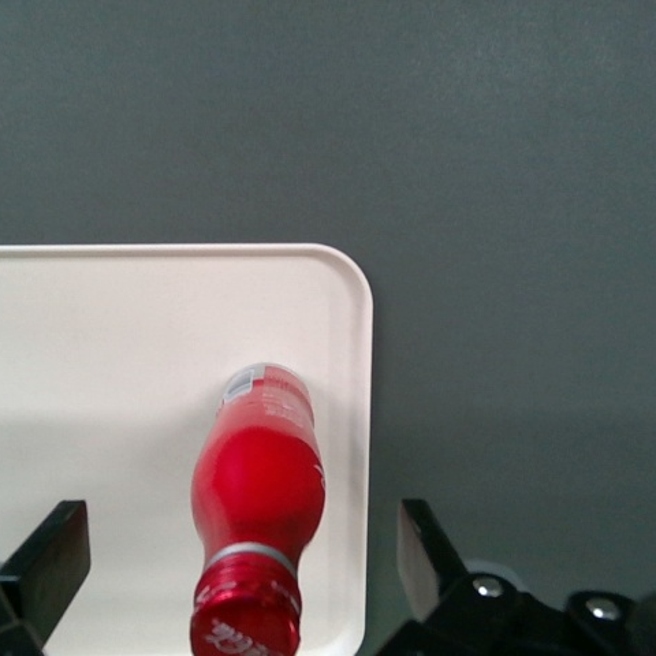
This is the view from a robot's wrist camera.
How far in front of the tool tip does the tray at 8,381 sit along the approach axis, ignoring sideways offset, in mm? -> Around 153 mm to go.
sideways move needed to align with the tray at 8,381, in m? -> About 0.145 m to the left.
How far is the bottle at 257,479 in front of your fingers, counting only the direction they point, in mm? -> Approximately 22 mm.
